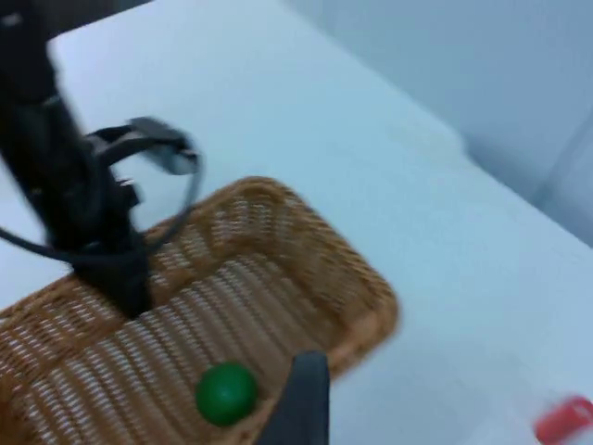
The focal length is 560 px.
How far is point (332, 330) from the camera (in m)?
0.568
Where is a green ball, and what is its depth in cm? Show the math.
Location: (226, 392)
Opposite edges: (199, 412), (253, 376)
Apparent size = √((253 − 199)² + (412 − 376)²) = 65 px
Real size ≈ 5.4 cm
Distance from the camera = focal length × real size ÷ apparent size = 560 × 5.4 ÷ 65 = 46.5 cm
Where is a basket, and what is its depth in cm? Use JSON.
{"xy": [362, 282], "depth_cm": 50.5}
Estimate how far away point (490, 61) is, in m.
0.689
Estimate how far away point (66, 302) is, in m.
0.479
